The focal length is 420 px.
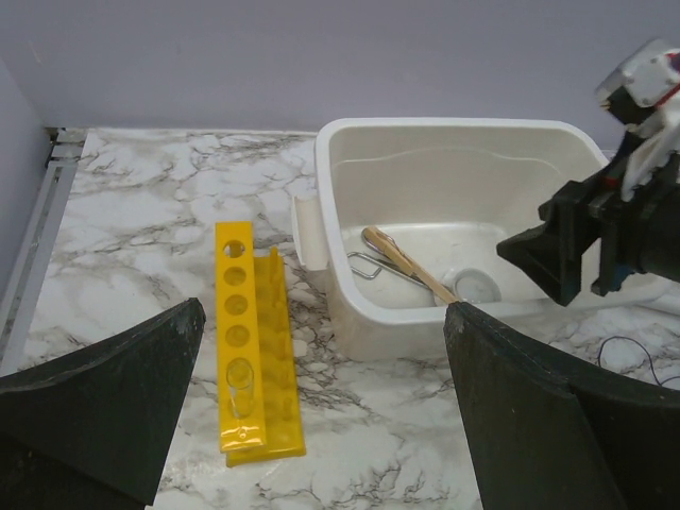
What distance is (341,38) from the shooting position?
537mm

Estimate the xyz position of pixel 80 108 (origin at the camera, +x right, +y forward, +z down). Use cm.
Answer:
(-37.6, 59.0, -21.7)

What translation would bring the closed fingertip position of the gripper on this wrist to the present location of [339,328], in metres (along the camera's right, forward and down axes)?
(0.003, 0.307, 0.056)

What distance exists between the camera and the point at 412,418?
463 millimetres

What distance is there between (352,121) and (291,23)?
0.186m

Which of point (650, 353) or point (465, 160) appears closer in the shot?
point (465, 160)

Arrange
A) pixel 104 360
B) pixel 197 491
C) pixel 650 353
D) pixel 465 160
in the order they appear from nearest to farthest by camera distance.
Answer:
pixel 104 360 < pixel 197 491 < pixel 465 160 < pixel 650 353

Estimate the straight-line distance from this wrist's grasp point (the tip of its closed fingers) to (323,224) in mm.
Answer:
221

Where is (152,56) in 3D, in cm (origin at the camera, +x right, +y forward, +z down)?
(-24.7, 53.5, -26.4)

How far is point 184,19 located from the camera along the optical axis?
0.497 m

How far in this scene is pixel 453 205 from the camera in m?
0.581

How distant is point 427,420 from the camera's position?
465 mm

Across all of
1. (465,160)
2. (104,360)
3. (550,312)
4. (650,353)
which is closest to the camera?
(104,360)

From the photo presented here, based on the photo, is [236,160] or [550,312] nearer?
[550,312]

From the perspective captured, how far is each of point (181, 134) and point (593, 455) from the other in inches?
26.22

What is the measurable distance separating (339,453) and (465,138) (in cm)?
37.5

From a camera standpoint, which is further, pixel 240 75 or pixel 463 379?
pixel 240 75

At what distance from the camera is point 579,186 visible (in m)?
0.261

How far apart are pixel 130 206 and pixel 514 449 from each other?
1.861 feet

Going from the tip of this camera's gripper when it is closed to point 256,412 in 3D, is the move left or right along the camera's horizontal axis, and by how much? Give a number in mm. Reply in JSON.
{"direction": "left", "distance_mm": 68}

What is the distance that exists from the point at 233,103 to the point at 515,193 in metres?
0.423

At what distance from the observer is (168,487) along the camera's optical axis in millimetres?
395

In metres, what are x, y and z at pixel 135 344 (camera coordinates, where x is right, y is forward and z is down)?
(-0.052, 0.103, 0.021)

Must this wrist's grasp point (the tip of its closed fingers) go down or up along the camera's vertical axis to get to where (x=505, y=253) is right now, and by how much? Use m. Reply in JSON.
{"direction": "up", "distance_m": 0.025}

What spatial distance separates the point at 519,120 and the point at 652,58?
27.6 cm

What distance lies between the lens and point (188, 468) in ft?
1.330

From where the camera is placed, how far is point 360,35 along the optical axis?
0.536 metres
